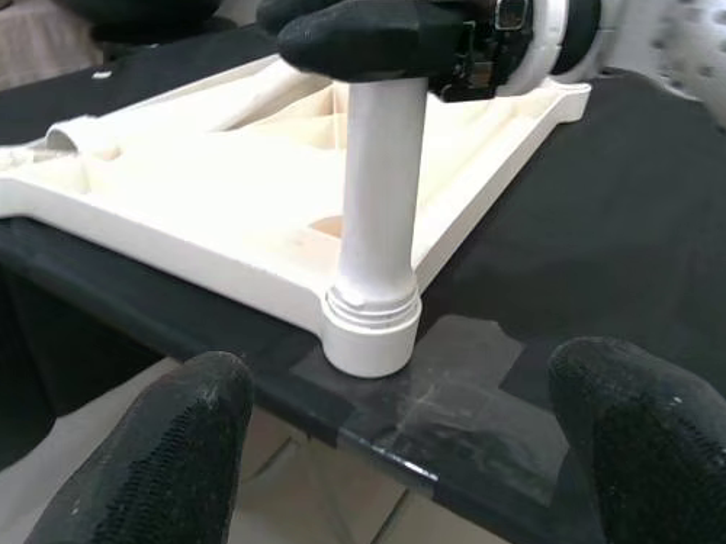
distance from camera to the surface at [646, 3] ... 25.9cm
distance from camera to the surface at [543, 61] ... 24.9cm
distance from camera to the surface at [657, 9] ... 25.7cm
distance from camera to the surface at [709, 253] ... 44.5cm
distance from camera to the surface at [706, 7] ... 24.6cm
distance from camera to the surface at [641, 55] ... 26.9cm
